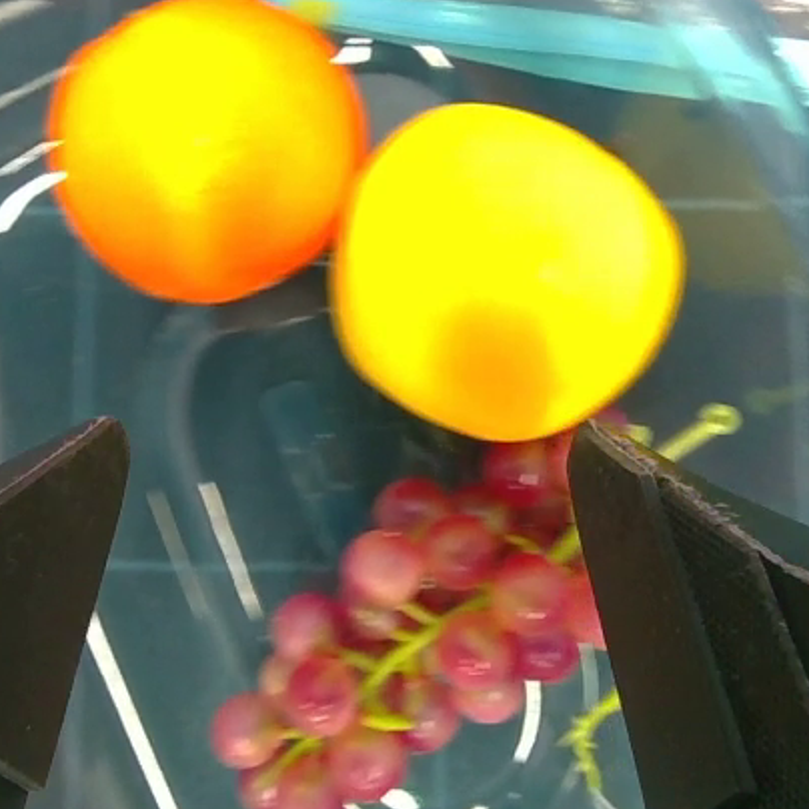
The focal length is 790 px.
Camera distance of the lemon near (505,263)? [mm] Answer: ~162 millimeters.
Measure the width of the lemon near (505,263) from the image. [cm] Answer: ~7.8 centimeters.
